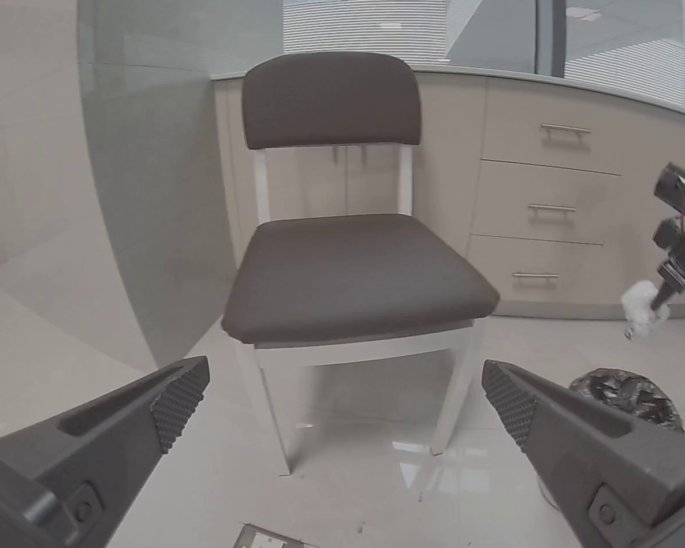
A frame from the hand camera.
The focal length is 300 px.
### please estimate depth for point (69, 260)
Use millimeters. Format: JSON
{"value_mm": 614}

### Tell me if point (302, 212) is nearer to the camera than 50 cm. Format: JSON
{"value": false}

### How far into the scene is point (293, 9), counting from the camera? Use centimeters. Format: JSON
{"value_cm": 101.2}

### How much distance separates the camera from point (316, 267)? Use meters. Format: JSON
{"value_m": 0.448}

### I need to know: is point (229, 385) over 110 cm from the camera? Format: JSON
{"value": false}

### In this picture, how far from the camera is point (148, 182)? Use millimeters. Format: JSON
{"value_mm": 604}

